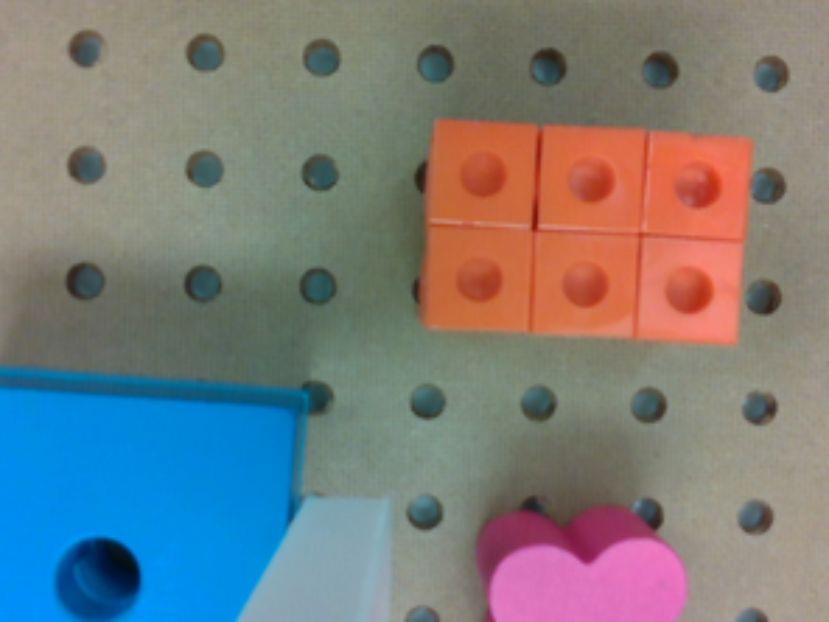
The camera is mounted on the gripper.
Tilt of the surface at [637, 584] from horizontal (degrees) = 1
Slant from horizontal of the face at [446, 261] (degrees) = 4
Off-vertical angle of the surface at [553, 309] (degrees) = 88
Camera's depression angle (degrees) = 87
